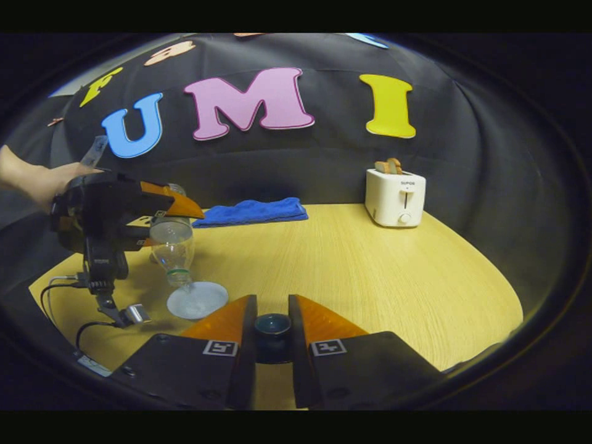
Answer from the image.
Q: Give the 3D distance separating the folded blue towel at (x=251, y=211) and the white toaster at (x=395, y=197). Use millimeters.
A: about 436 mm
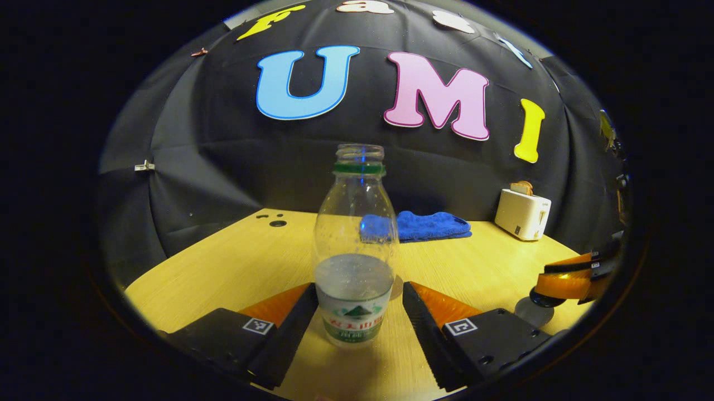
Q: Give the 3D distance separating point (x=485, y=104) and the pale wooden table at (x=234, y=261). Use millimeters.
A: about 836 mm
